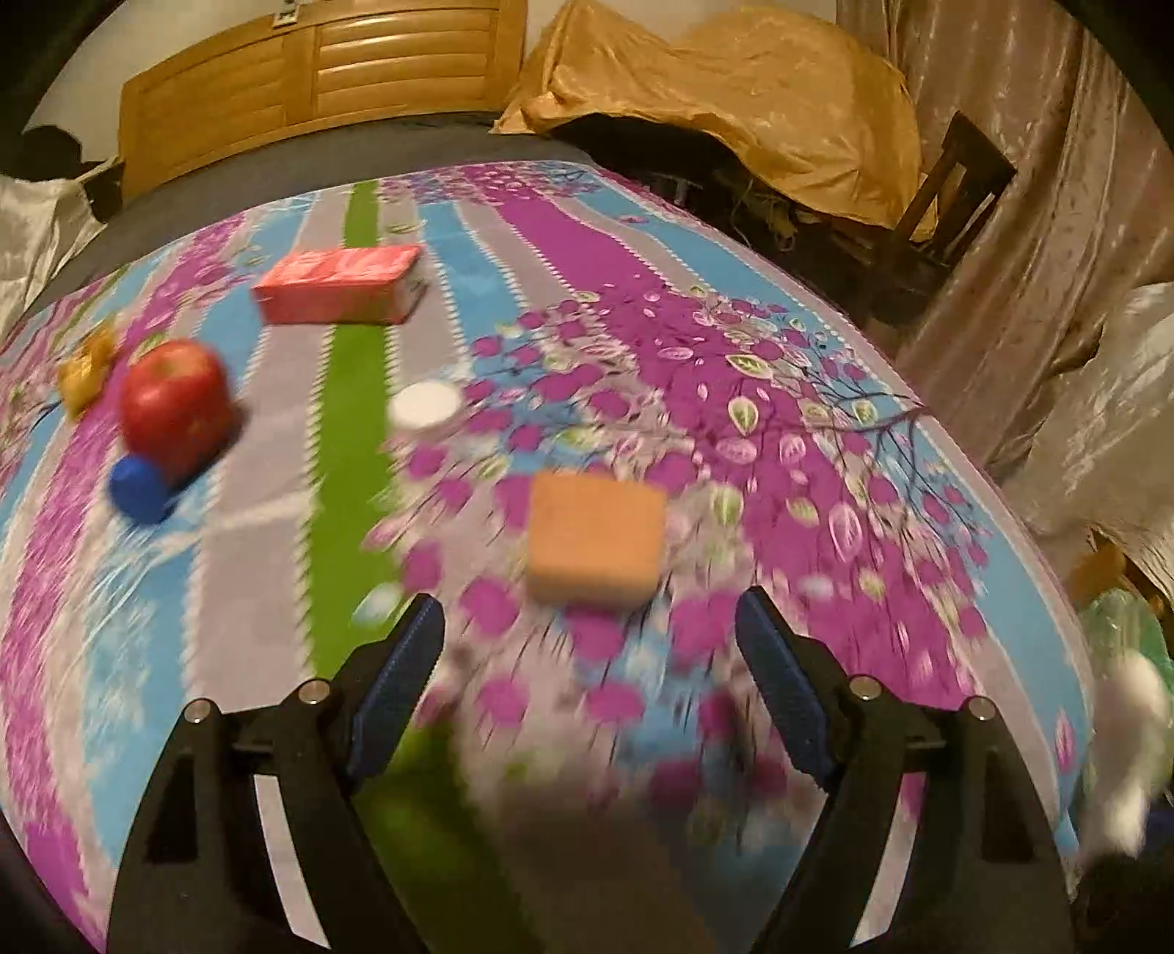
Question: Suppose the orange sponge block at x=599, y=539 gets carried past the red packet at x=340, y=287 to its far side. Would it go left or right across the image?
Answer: left

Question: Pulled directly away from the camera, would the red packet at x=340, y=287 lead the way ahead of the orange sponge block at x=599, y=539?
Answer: yes

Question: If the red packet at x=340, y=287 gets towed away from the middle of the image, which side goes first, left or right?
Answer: left

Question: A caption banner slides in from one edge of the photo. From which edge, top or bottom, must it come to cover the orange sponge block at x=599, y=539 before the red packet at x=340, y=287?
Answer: bottom

